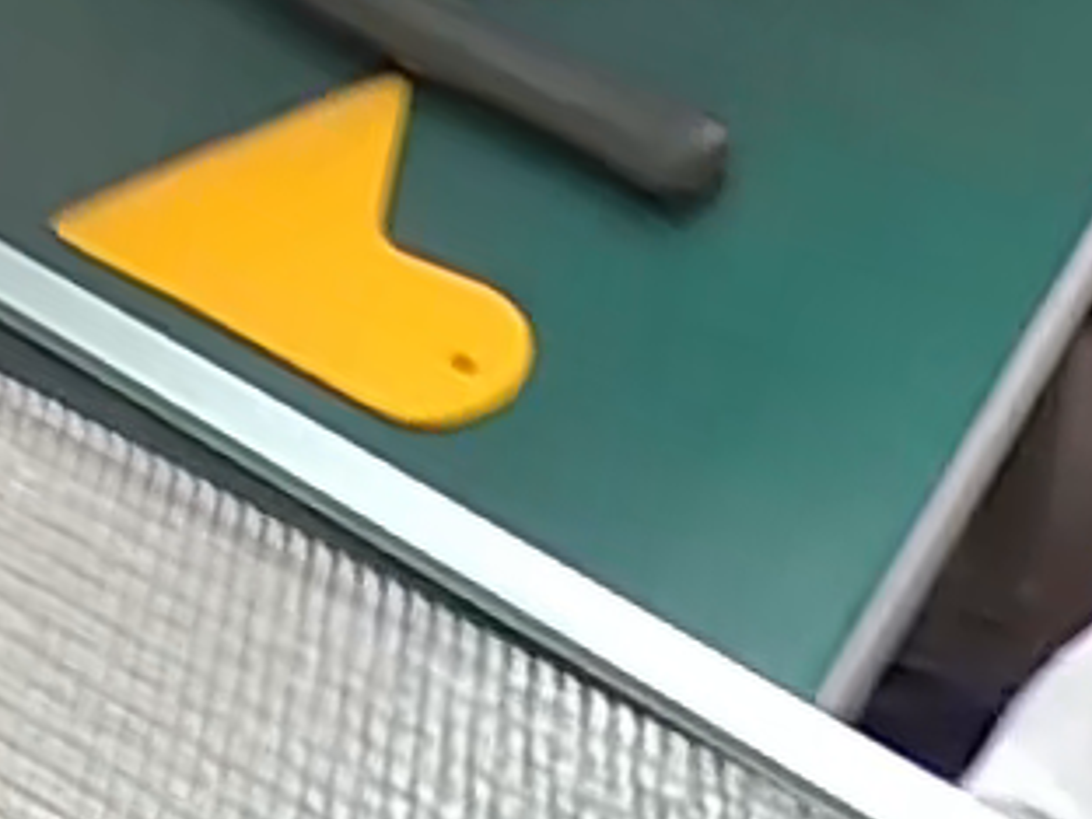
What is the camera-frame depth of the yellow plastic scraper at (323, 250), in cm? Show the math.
Edges: (74, 248), (407, 81)
Actual span across the view ≈ 8.1 cm
Span in pixels = √((407 − 74)² + (248 − 81)²) = 373 px
Focal length ≈ 2000 px
Depth = focal length × actual span / span in pixels = 2000 × 8.1 / 373 = 43.4 cm
